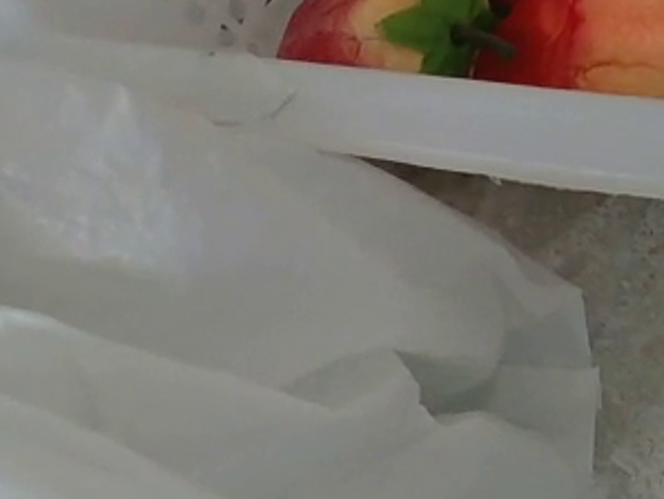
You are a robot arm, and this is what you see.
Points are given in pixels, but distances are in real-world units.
The point at (417, 181) and the point at (321, 81) are 4.1in apart.
The point at (408, 14) and the point at (139, 81) are 3.1in apart.
The point at (150, 165) and the point at (272, 152) are 0.9in apart.
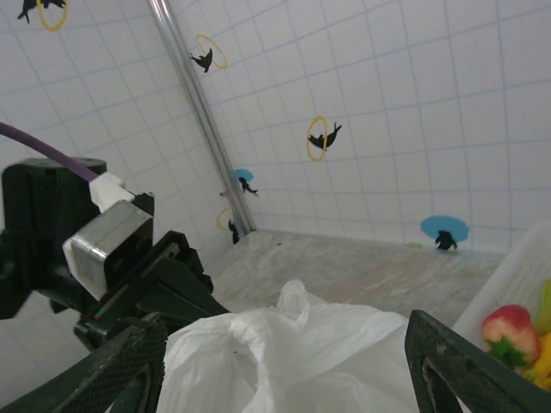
The point at (471, 124) and the point at (127, 124) are 28.0in apart.
The point at (131, 105) and the point at (320, 373) are 30.5in apart.
The point at (359, 345) and the point at (403, 30) are 20.4in apart.
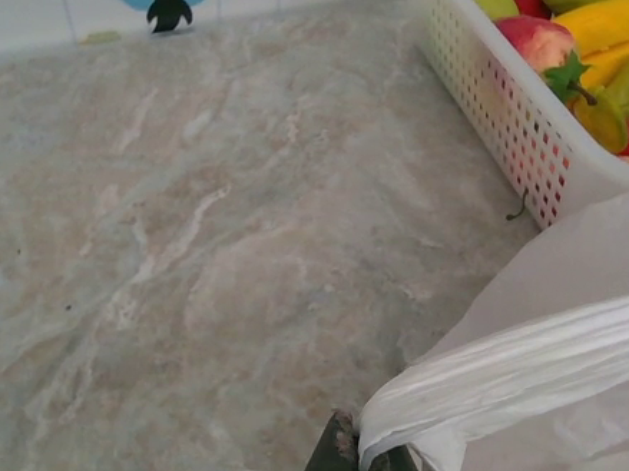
The point at (480, 375) and the point at (499, 102) are 11.8in apart.
The point at (211, 344) and the point at (221, 179) are 4.9in apart.
The point at (161, 139) and the point at (66, 387) are 7.5in apart.
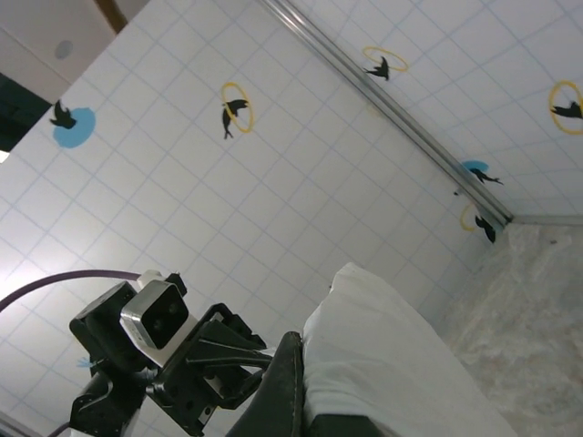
The point at (430, 208) and the point at (377, 89) are 12.4in apart.
The point at (240, 378) and the point at (538, 363) are 20.4in apart.
The point at (339, 345) and the point at (18, 49) are 122.1in apart.
